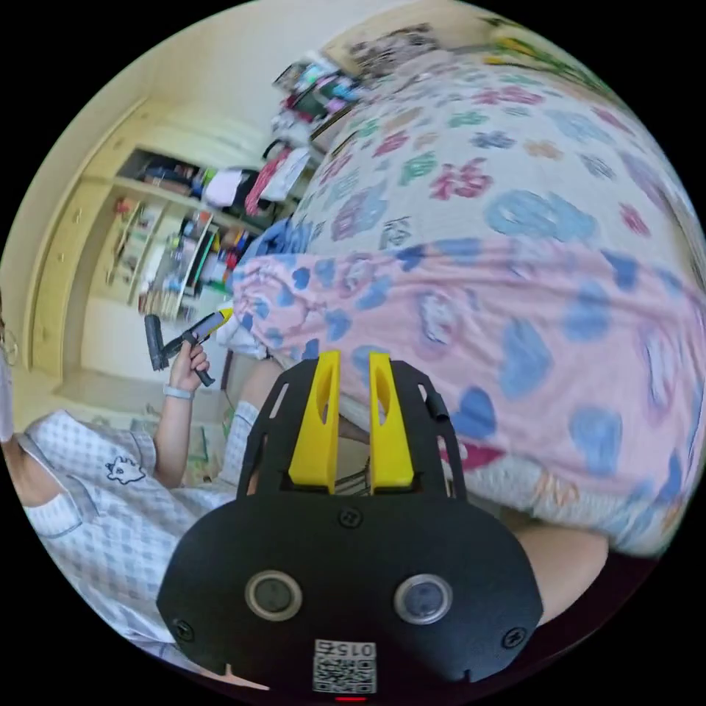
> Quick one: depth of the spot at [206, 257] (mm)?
1552mm.
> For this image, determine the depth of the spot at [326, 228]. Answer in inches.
18.1in.
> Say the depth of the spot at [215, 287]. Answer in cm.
165.8cm.
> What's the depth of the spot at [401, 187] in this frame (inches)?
12.1in.
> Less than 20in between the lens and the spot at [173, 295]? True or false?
False.
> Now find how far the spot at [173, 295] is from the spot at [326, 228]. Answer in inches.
71.7in.
